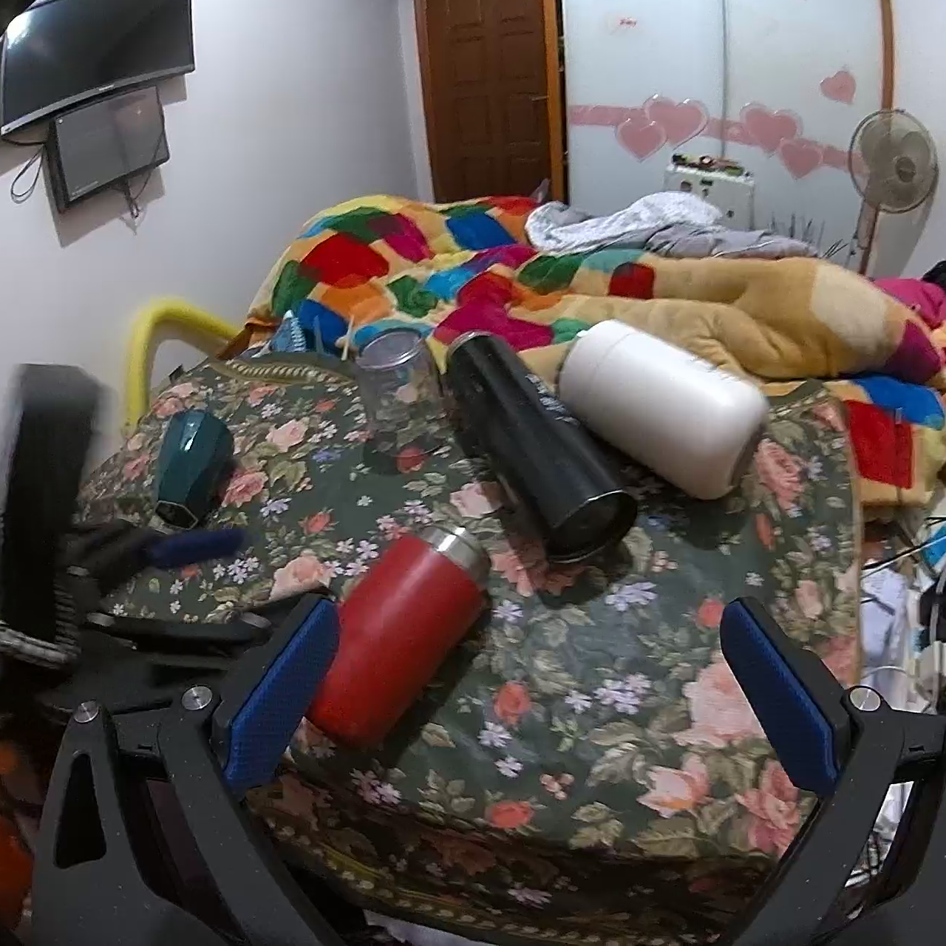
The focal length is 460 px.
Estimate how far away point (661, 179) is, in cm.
167.8
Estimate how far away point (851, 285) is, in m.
0.50
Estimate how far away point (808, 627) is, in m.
0.28
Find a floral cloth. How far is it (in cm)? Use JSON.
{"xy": [586, 780], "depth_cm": 18.8}
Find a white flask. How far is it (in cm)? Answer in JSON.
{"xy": [689, 420], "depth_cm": 25.8}
